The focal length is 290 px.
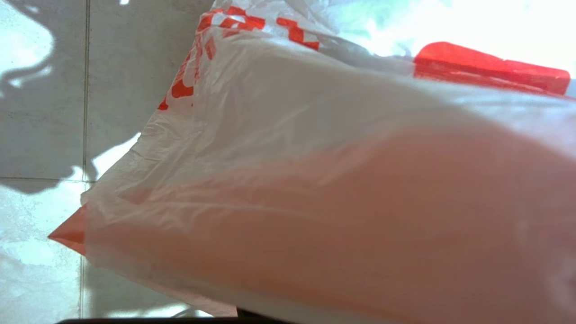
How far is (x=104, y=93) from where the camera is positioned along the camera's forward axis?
0.303 metres

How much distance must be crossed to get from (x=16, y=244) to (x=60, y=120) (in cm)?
15.4

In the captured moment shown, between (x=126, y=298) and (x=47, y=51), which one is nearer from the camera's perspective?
(x=47, y=51)

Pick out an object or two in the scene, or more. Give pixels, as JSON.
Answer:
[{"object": "bag", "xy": [288, 135]}]

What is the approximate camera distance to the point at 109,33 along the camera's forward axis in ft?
0.936

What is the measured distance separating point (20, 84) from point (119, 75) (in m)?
0.083

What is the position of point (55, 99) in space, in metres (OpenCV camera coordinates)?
(-0.231, -0.064, 0.289)

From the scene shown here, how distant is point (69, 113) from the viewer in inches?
11.75

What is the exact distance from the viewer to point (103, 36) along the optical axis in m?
0.284

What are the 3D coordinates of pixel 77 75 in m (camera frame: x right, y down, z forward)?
(-0.209, -0.088, 0.289)

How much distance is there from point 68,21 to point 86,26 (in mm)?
14

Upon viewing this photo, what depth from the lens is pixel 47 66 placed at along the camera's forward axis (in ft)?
0.912

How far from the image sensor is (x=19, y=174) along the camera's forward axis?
0.302m

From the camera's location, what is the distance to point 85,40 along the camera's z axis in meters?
0.281

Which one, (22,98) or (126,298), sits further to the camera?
(126,298)

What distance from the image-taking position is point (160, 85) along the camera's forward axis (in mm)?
319
